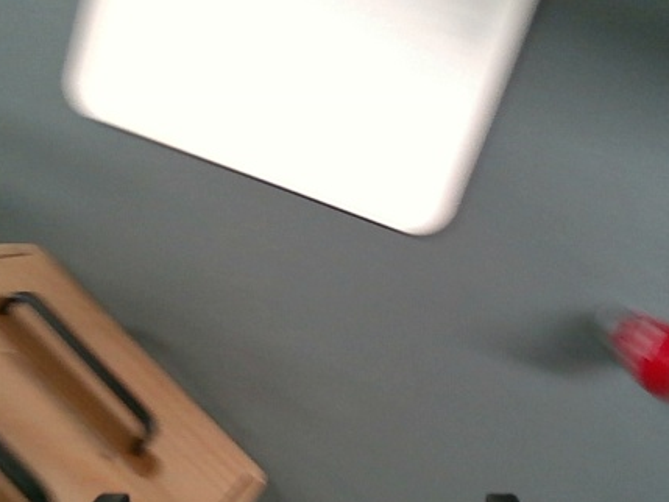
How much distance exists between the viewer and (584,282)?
0.523 metres

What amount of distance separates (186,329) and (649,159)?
0.446 m

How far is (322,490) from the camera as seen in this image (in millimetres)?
577

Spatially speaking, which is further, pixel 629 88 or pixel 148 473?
pixel 629 88

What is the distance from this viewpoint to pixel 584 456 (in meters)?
0.532

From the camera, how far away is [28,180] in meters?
0.607

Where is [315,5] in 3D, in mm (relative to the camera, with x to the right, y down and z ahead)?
(-16, -215, 546)

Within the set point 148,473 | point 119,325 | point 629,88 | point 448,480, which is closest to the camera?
point 148,473

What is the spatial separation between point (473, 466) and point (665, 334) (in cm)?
20.8

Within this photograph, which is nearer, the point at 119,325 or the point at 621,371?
the point at 621,371

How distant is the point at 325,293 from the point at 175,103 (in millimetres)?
227

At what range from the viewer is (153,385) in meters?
0.561

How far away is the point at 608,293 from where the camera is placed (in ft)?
1.705

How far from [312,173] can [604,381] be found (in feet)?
1.056

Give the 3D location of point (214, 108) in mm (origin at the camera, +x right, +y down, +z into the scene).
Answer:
(-111, -131, 569)

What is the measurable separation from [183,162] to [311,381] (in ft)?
0.790

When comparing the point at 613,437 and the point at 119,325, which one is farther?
the point at 119,325

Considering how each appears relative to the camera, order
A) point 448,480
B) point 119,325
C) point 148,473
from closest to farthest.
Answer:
point 148,473 < point 448,480 < point 119,325

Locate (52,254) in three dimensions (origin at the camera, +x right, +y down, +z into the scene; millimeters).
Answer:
(-285, 4, 607)

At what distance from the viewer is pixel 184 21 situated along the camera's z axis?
56.7 cm

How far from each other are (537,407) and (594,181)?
20.6 centimetres

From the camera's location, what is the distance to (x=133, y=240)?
59.3 centimetres

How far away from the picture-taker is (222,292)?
58.1 cm
